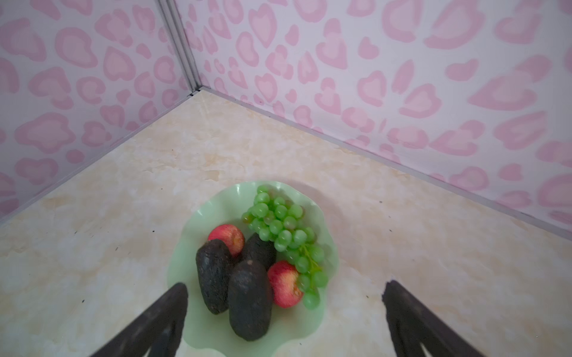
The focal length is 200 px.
Operator: Along the direction of approach, how far does the pale green fruit bowl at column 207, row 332 lie ahead of the tips?
Robot: 7.4 centimetres
Operator: Along the direction of approach, how far does the dark bumpy fruit at column 213, row 258 lie ahead of the tips?
Robot: 12.2 centimetres
Operator: Along the direction of approach, how far does the red fruit at column 283, row 273 lie ahead of the tips?
Robot: 12.0 centimetres
Operator: is the gripper right of the dark bumpy fruit at column 213, row 258
Return a boolean.
Robot: true
